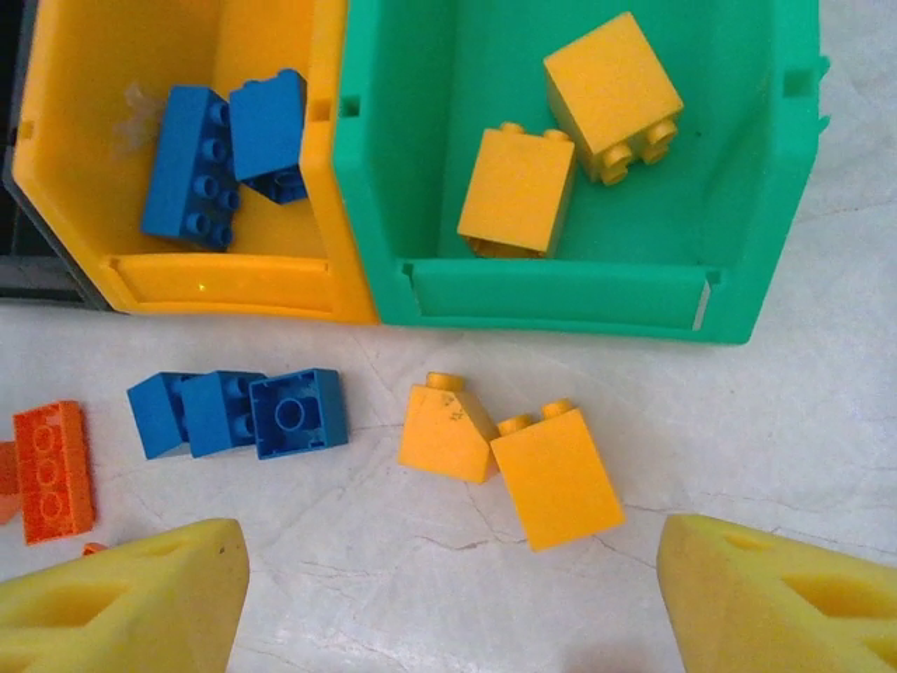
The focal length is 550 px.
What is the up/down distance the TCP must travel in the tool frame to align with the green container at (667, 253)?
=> up: 1.2 cm
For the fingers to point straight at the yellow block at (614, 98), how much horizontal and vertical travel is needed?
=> right: 5.4 cm, up: 6.4 cm
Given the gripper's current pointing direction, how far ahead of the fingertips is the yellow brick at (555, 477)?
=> 7.2 cm
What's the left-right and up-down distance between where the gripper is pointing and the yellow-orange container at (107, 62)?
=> left: 13.0 cm, up: 7.5 cm
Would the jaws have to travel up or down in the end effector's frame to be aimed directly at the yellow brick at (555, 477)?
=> down
